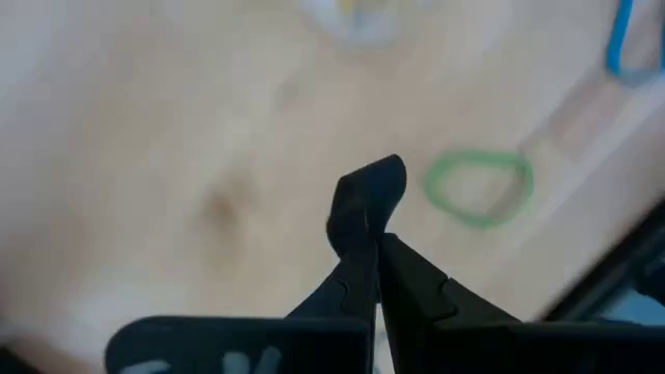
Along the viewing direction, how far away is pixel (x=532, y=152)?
It's about 21.4 cm away.

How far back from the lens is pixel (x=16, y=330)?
Roughly 24.8 cm from the viewpoint.

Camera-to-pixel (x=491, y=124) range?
Its depth is about 21.2 cm.

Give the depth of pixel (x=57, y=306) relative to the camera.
Roughly 24.4 cm.

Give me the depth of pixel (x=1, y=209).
Pixel (x=1, y=209) sits about 23.4 cm away.

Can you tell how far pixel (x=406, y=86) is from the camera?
21.1 cm or so.

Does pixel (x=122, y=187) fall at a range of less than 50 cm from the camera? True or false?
True.

